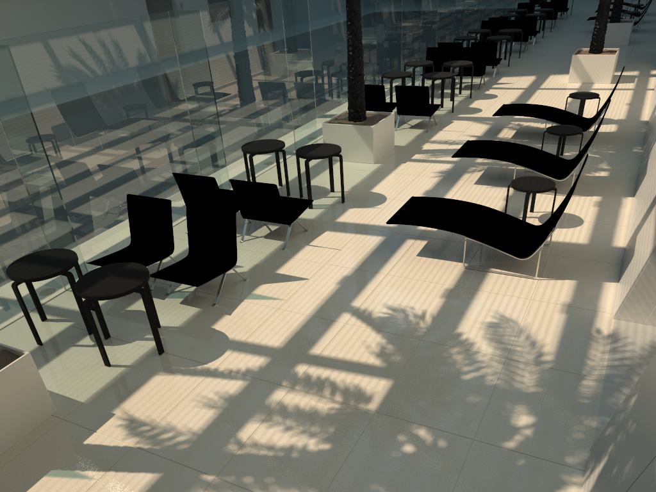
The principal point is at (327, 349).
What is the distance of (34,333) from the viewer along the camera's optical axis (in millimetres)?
5747

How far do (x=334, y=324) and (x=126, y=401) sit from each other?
7.08 feet

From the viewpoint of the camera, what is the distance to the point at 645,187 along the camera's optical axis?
23.9ft

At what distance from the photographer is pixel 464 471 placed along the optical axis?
4.08m

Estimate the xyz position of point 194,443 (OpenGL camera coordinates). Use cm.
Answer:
(-108, -75, -450)

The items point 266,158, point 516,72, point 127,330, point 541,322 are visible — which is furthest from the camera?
point 516,72

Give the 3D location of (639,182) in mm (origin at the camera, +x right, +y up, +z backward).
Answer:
(4574, 2466, -8213)

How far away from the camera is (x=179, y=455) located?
4.40m

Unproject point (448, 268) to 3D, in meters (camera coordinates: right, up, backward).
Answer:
(1.43, 0.96, -6.62)

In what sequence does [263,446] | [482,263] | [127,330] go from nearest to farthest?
[263,446]
[127,330]
[482,263]

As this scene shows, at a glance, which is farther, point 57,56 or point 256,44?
point 256,44

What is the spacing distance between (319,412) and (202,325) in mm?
1950

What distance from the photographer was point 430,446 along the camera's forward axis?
430cm

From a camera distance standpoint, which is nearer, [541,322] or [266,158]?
[541,322]

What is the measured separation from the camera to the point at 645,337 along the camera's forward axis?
5.25m

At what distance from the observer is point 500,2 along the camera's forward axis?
19952 millimetres

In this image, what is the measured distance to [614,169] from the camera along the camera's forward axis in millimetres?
8962

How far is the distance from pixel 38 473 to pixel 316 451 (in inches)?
85.3

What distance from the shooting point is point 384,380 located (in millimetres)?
4987

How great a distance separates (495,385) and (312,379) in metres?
1.61

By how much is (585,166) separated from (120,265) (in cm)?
759

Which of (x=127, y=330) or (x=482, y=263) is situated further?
(x=482, y=263)

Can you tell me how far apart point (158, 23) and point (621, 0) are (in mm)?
17149
